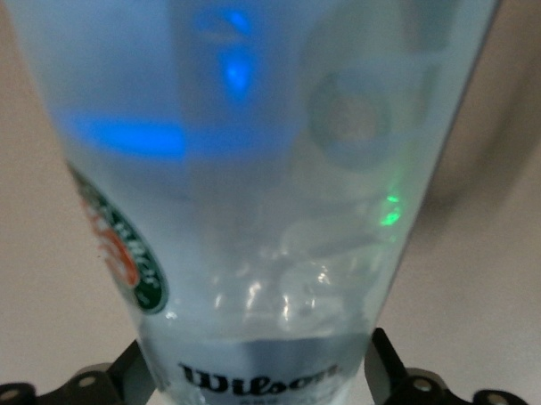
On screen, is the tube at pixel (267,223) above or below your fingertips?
The tube at pixel (267,223) appears above the fingertips in the picture.

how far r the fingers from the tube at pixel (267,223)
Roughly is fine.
My estimate: 13 centimeters.

